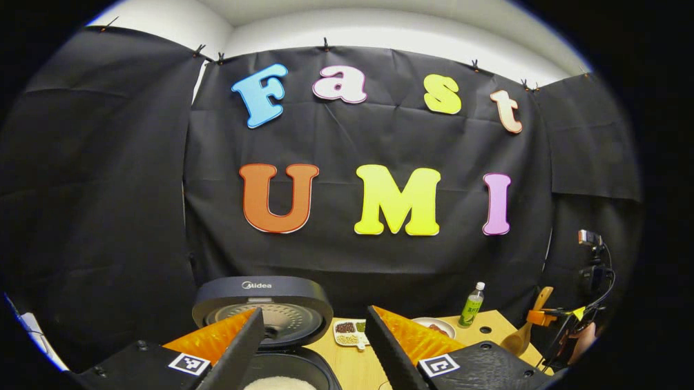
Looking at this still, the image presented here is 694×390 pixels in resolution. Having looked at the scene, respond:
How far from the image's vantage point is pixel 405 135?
829mm

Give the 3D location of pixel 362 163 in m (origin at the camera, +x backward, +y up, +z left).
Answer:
(-0.830, 0.134, -0.062)

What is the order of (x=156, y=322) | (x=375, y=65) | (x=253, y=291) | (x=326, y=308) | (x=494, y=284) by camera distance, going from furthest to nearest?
(x=375, y=65), (x=494, y=284), (x=156, y=322), (x=326, y=308), (x=253, y=291)

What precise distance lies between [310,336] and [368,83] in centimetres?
98.7

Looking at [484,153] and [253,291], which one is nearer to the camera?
[253,291]

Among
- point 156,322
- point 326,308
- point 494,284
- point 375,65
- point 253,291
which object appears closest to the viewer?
point 253,291

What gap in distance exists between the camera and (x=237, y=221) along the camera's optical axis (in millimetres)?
781

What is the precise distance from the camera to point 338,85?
0.830 meters

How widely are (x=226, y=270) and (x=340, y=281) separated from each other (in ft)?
1.584

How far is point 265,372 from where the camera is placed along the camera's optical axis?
0.289m

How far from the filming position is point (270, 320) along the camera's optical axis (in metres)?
0.292

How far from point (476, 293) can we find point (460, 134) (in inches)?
27.35

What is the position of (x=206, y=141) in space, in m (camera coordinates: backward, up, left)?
(-0.773, 0.275, 0.580)

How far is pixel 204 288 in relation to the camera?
0.219 meters

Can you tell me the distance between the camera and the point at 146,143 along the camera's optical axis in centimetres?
54.2

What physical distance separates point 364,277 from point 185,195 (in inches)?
32.77

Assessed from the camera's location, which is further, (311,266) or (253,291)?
(311,266)

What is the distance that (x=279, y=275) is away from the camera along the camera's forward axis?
77.7 centimetres

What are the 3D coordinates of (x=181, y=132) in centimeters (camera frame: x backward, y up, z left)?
(-70.2, 32.8, 67.9)

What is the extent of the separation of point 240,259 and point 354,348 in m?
0.577

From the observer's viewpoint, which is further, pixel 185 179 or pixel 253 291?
pixel 185 179

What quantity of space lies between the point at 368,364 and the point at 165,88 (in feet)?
4.321

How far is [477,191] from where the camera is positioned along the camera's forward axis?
0.793m
